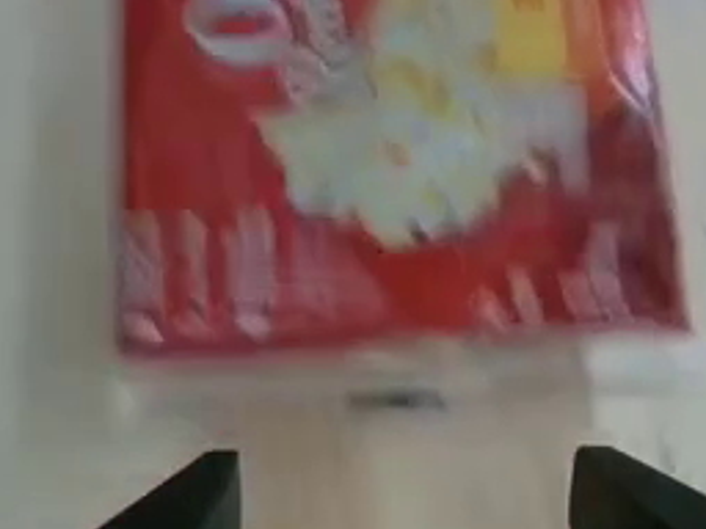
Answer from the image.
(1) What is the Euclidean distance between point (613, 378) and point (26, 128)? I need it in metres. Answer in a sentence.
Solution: I'd say 0.126 metres.
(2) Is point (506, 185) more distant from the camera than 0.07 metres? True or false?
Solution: True
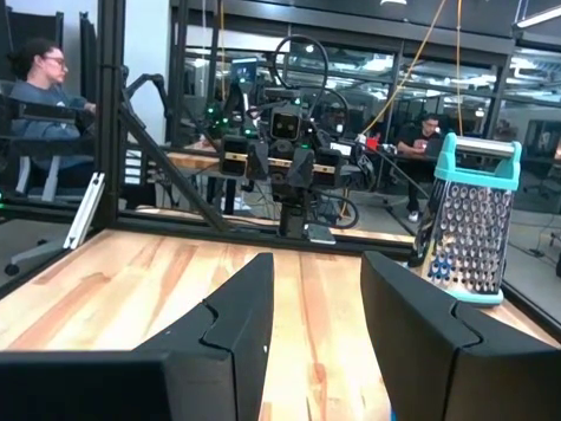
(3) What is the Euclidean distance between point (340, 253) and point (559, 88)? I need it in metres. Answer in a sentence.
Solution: I'd say 5.093 metres.
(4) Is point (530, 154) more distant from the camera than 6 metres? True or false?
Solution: False
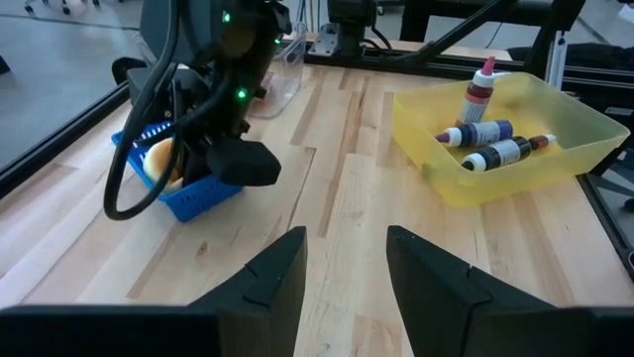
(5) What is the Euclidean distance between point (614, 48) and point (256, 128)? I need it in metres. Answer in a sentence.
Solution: I'd say 0.844 metres.
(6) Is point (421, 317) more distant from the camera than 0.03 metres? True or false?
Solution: True
